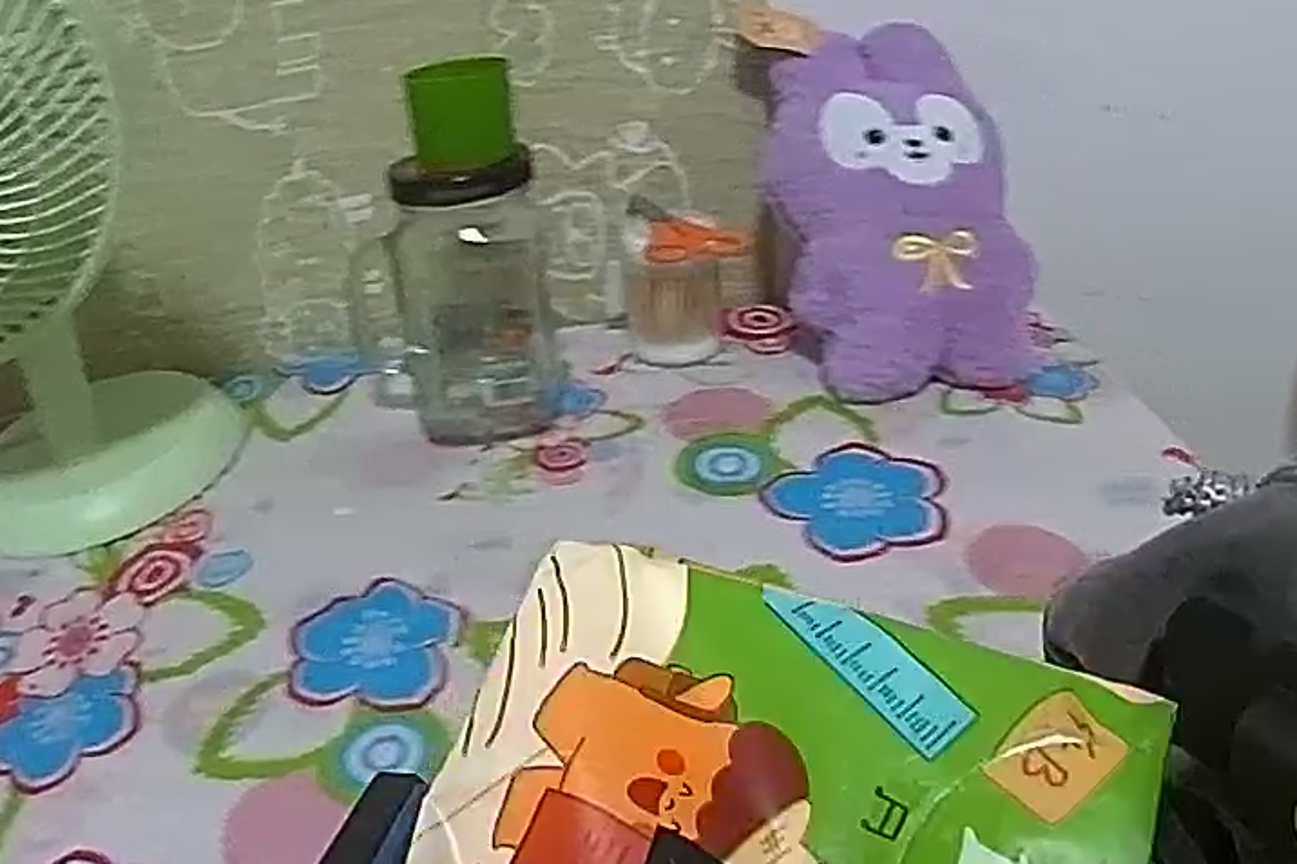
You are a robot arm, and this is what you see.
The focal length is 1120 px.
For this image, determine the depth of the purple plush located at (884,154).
570mm

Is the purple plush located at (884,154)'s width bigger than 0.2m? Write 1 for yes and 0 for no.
0

